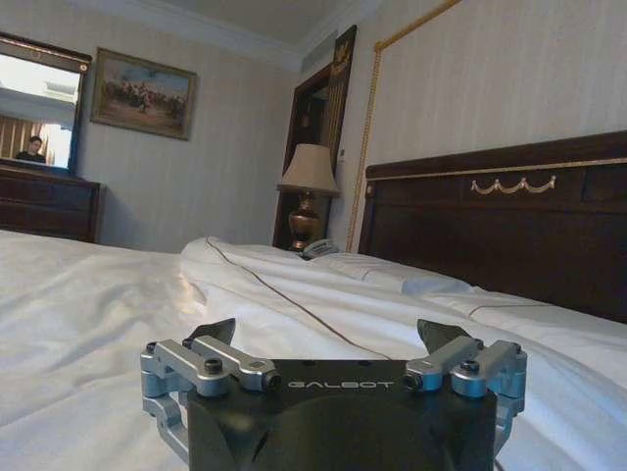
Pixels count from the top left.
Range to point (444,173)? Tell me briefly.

Roughly 1.66 metres from the viewpoint.

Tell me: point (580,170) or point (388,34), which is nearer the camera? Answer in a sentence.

Point (580,170) is the nearer one.

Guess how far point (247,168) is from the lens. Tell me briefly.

3.71 metres.

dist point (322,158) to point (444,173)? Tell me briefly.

Just about 1.02 metres.

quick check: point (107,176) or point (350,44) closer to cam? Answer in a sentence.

Point (350,44) is nearer.

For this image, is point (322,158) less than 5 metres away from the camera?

yes

